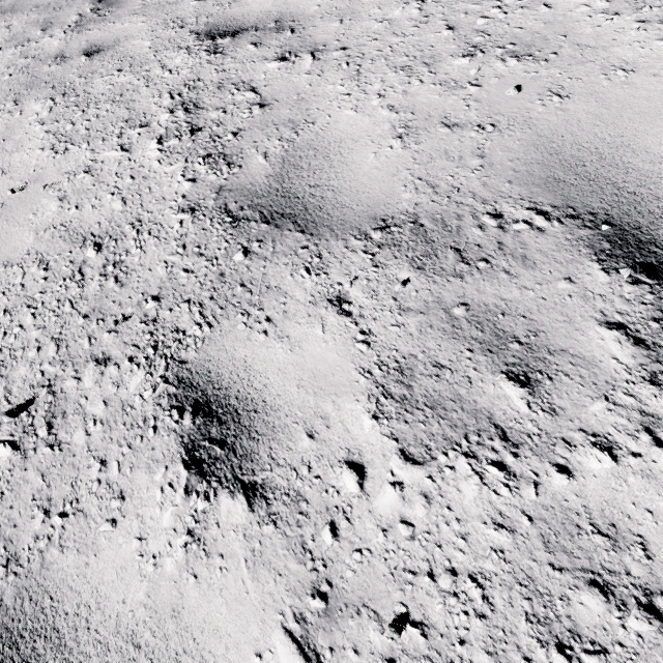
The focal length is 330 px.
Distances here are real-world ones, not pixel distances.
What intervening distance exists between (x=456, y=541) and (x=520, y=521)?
0.22 metres

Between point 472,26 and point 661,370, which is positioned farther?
point 472,26

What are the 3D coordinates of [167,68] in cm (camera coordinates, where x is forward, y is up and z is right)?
(270, 214, -134)

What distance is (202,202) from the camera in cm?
197

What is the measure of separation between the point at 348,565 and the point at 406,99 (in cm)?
240

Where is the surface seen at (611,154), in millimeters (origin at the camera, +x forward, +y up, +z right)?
(1587, 846, 1341)

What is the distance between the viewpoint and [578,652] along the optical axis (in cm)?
93

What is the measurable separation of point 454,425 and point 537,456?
11.0 inches

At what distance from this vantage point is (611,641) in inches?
36.4

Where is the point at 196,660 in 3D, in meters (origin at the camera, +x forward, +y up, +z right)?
(1.07, -1.06, -0.44)

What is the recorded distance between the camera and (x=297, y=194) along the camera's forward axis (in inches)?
72.9

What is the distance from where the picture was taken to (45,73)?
313 cm

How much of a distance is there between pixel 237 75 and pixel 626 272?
2.76 m

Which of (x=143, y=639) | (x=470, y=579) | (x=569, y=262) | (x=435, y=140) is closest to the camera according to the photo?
(x=470, y=579)

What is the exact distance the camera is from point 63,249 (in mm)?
2016

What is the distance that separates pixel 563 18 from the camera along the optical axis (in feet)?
6.78

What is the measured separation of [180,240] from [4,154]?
206 centimetres

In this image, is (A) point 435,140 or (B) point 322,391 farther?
(A) point 435,140

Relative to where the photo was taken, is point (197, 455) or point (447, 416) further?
point (197, 455)

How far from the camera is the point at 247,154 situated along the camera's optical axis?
2.07m

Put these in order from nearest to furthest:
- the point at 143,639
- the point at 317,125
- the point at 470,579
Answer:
the point at 470,579 < the point at 143,639 < the point at 317,125

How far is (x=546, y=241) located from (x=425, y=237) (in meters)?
0.52

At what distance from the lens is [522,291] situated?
1.39 m
